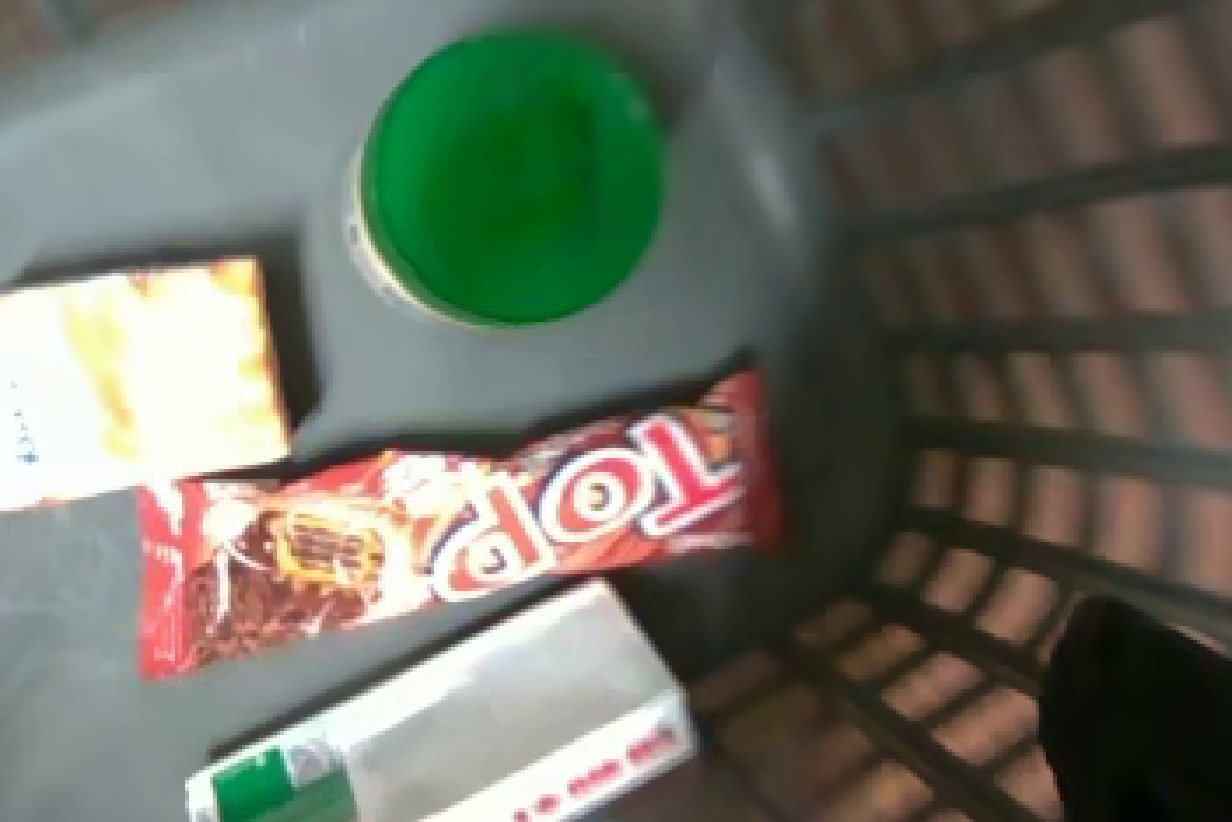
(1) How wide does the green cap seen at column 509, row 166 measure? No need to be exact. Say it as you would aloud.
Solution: seven centimetres
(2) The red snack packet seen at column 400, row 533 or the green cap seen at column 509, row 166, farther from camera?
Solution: the red snack packet
